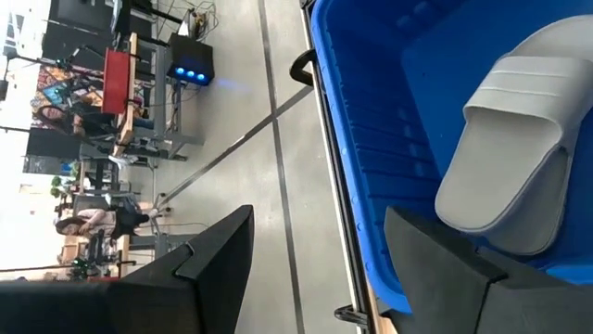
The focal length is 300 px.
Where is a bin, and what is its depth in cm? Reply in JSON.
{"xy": [409, 51], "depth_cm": 54.3}
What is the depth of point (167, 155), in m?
3.961
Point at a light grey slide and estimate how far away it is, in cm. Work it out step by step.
Location: (501, 196)
Edges: (490, 242), (548, 26)
Apparent span = sqrt((548 - 490)^2 + (242 - 26)^2) = 224 px
Physical span: about 25.2 cm
Distance = focal length * physical span / apparent span = 300 * 25.2 / 224 = 33.8 cm
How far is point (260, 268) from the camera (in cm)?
244.8
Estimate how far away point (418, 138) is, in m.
0.475
